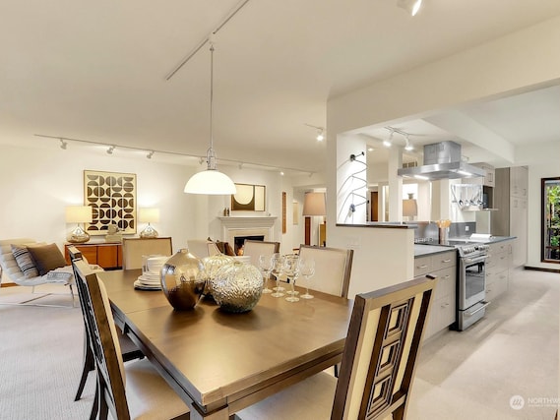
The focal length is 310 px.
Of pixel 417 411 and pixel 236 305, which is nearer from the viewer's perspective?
pixel 236 305

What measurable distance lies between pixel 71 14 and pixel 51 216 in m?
4.93

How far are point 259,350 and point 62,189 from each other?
612 centimetres

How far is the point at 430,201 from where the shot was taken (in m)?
5.35

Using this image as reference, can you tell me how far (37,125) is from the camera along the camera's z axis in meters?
3.95

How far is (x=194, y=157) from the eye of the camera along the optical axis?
632 centimetres

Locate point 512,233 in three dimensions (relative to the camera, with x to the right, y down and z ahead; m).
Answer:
(4.81, 0.49, 6.72)

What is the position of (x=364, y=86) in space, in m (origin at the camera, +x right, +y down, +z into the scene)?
(0.75, -1.11, 2.84)

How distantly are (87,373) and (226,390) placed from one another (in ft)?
5.12

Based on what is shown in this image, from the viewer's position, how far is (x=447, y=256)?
129 inches

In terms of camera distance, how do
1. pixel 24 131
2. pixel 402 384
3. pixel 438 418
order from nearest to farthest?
pixel 402 384 < pixel 438 418 < pixel 24 131

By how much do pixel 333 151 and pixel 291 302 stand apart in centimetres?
191

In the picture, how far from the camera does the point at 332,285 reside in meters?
2.04

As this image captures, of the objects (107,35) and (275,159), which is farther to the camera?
(275,159)

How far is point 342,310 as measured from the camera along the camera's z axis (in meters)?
1.57

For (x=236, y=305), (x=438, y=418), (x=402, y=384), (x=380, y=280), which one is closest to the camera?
(x=402, y=384)

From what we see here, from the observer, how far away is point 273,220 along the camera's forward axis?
824 cm

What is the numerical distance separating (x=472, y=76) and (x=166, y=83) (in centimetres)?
239

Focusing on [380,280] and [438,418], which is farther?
[380,280]

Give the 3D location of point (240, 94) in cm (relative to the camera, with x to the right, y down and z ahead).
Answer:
(-39, -113, 307)

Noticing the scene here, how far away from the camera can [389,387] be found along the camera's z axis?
3.69 ft

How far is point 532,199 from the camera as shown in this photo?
7.05 metres

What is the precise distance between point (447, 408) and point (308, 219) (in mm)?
8859
